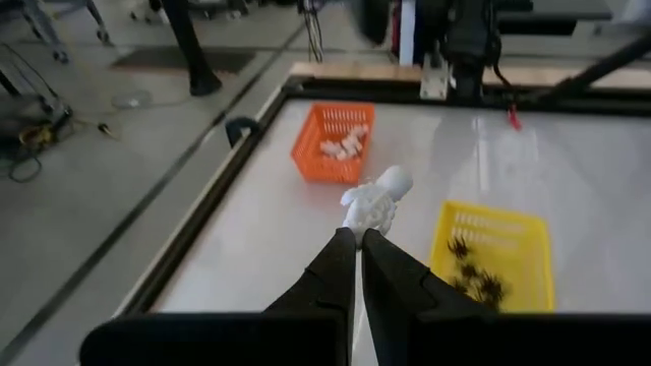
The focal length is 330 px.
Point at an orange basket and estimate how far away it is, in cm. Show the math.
Pixel: (333, 117)
Opposite edges: (297, 139), (368, 144)
Span in pixels = sqrt((368 - 297)^2 + (144 - 139)^2) = 71 px
Actual span ≈ 12.5 cm
Depth = focal length * actual span / span in pixels = 330 * 12.5 / 71 = 58.1 cm
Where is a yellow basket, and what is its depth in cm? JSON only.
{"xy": [505, 237], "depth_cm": 39.0}
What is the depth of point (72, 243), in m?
1.66
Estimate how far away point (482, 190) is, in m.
0.48
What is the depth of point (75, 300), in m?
1.42
